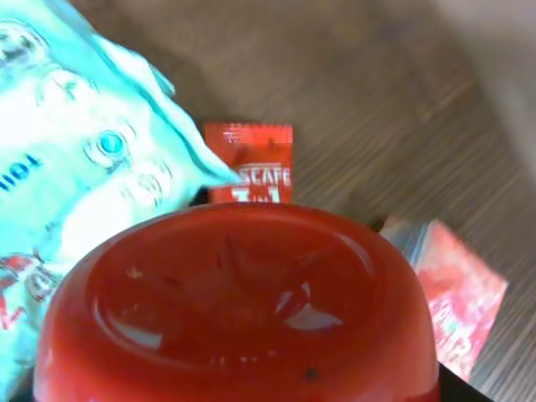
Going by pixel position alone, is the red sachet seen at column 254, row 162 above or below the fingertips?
above
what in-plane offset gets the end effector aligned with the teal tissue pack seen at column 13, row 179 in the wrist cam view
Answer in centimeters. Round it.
6 centimetres to the left, 4 centimetres up
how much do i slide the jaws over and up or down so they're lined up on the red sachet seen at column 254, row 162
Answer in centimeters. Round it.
0 centimetres to the left, 3 centimetres up
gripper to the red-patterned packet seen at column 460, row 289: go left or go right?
right
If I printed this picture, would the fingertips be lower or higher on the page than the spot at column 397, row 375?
higher
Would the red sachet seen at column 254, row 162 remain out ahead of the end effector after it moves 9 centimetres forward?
no
